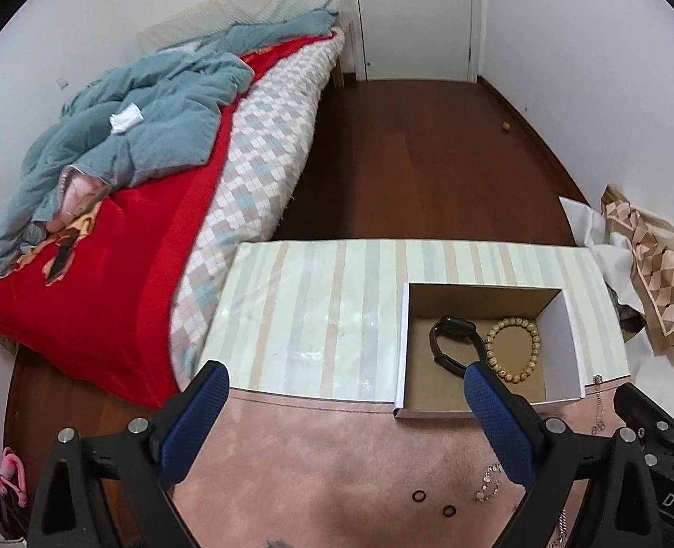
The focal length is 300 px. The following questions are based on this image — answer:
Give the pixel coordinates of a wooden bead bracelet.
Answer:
(514, 349)

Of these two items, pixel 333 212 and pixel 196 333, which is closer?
pixel 196 333

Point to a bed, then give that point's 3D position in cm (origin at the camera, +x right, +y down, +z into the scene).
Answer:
[150,192], at (-36.4, -16.0, 47.8)

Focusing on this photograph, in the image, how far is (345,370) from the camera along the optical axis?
1.016 ft

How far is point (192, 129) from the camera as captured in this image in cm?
49.7

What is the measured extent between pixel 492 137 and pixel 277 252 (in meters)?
1.47

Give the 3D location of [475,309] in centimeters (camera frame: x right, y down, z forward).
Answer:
(15.3, 4.0, 30.0)

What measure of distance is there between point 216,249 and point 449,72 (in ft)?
7.51

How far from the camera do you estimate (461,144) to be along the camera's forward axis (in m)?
1.28

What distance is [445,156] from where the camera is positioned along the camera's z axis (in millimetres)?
1236

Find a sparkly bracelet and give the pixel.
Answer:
(488, 481)

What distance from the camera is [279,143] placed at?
57.9 centimetres

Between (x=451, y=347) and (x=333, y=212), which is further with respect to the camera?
(x=333, y=212)

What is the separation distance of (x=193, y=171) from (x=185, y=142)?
0.07m

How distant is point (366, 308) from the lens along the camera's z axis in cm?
34.8

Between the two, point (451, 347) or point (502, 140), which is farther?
point (502, 140)

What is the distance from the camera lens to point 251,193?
19.01 inches

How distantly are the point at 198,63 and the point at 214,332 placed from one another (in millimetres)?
836

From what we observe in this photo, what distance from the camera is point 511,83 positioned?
1.31 m

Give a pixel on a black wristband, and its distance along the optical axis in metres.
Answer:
[444,336], 0.313 metres

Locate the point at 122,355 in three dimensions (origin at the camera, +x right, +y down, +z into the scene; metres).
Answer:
(-0.306, 0.114, 0.327)

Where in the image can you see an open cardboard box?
(572, 336)
